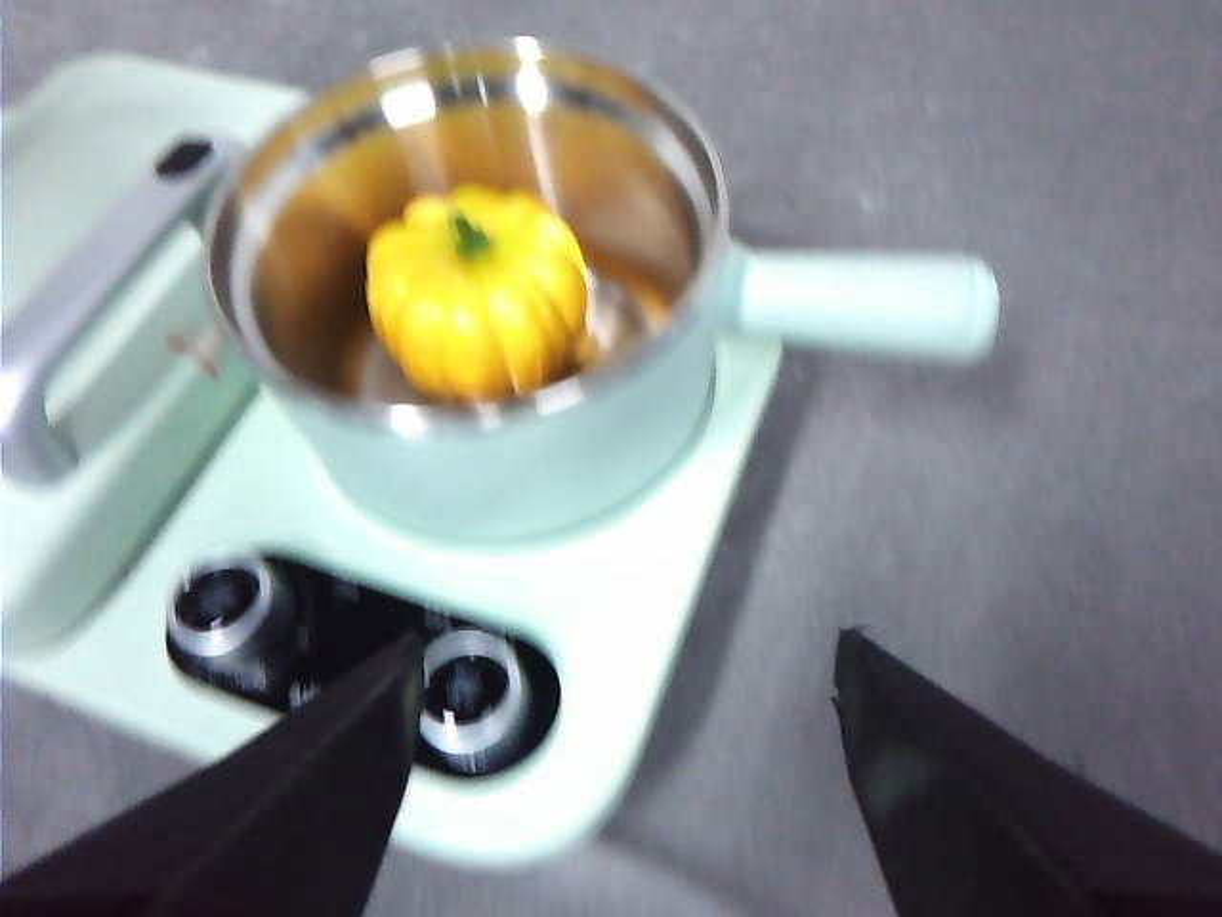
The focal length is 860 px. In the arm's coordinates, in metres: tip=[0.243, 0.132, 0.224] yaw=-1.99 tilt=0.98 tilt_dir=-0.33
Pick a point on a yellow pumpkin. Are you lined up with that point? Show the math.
Yellow pumpkin: at (474, 287)
Where the gripper would land if lowered vertically: (700, 887)
Error right in the picture ≈ -0.063 m
Error up in the picture ≈ 0.167 m
Picture right, in the arm's axes = (cos(yaw), sin(yaw)) = (cos(-1.99), sin(-1.99)) = (-0.407, -0.913)
Picture up, in the arm's axes = (-sin(yaw), cos(yaw)) = (0.913, -0.407)
Move = error right × picture right + error up × picture up = -0.063 × (-0.407, -0.913) + 0.167 × (0.913, -0.407) = (0.178, -0.010) m
Target = tip + move = (0.243, 0.132) + (0.178, -0.010) = (0.421, 0.122) m
Length of the move = √(0.178² + (-0.010)²) = 0.178 m
Lined up (within 0.02 m)? 0.178 ≥ 0.02, so no
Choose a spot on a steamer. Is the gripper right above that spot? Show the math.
Steamer: at (480, 461)
Where the gripper would land if lowered vertically: (700, 887)
Error right in the picture ≈ -0.051 m
Error up in the picture ≈ 0.090 m
Picture right, in the arm's axes = (cos(yaw), sin(yaw)) = (cos(-1.99), sin(-1.99)) = (-0.407, -0.913)
Picture up, in the arm's axes = (-sin(yaw), cos(yaw)) = (0.913, -0.407)
Move = error right × picture right + error up × picture up = -0.051 × (-0.407, -0.913) + 0.090 × (0.913, -0.407) = (0.103, 0.010) m
Target = tip + move = (0.243, 0.132) + (0.103, 0.010) = (0.346, 0.142) m
Length of the move = √(0.103² + 0.010²) = 0.103 m
Lined up (within 0.02 m)? 0.103 ≥ 0.02, so no
